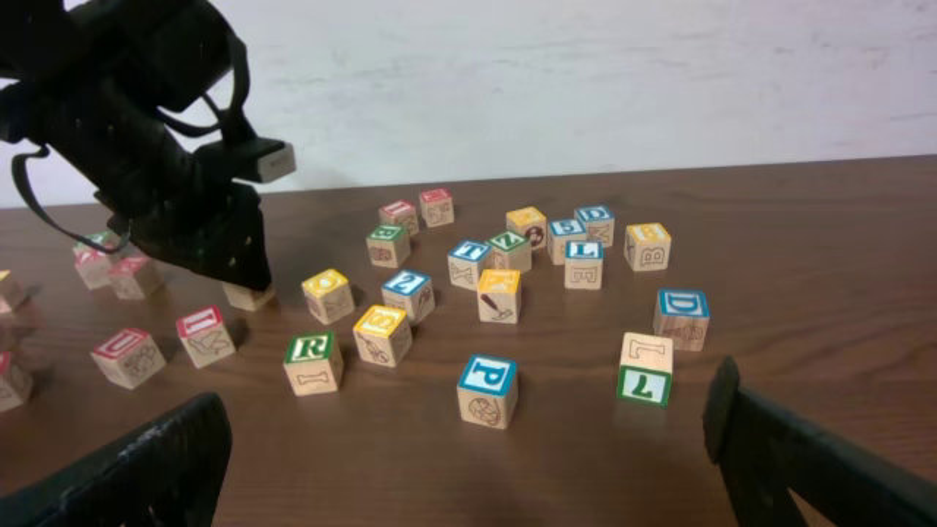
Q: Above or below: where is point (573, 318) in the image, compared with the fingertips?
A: In the image, point (573, 318) is above the fingertips.
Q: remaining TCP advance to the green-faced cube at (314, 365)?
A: Estimated 7.3 in.
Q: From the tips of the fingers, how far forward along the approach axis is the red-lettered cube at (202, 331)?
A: About 8.9 in along the axis.
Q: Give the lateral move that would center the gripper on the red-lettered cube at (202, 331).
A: I'd say 7.7 in left.
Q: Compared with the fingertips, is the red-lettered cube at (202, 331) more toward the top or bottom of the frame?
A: The red-lettered cube at (202, 331) is nearer the top of the frame than the fingertips.
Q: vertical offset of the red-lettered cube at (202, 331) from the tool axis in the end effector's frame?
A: Move 4.8 in down.
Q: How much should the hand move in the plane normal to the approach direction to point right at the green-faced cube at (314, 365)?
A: Move the gripper 4.0 in left and 4.8 in down.
